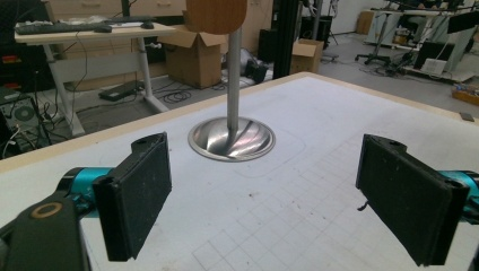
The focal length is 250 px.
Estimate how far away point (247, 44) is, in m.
3.402
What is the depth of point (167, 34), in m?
1.536
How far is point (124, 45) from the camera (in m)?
2.171
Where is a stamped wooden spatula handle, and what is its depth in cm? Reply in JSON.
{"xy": [217, 16], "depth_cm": 27.7}
